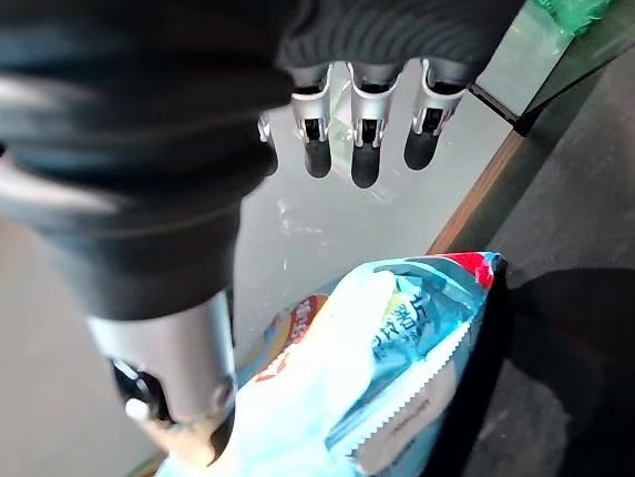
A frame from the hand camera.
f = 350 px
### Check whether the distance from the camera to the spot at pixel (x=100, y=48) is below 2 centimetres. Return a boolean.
False

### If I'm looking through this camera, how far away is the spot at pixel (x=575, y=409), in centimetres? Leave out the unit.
13

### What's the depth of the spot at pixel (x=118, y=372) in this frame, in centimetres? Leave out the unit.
7

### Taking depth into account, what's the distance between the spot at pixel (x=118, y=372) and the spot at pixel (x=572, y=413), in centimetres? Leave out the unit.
16

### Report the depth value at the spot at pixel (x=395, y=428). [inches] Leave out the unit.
5

